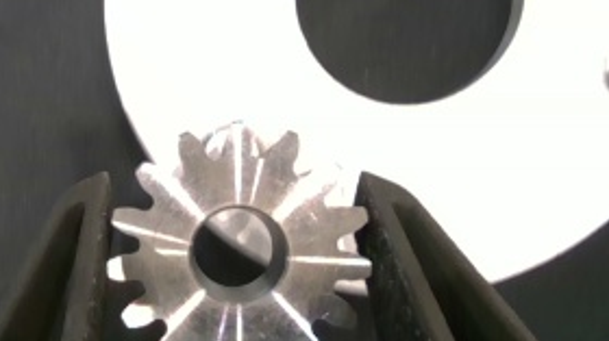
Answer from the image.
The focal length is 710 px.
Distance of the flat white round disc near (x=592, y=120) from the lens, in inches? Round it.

7

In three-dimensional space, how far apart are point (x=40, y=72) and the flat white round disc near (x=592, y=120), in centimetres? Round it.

13

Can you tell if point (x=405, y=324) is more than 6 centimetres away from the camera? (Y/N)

Y

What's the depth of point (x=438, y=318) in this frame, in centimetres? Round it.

9

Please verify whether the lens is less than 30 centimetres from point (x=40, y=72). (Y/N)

Y

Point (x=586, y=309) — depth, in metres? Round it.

0.18

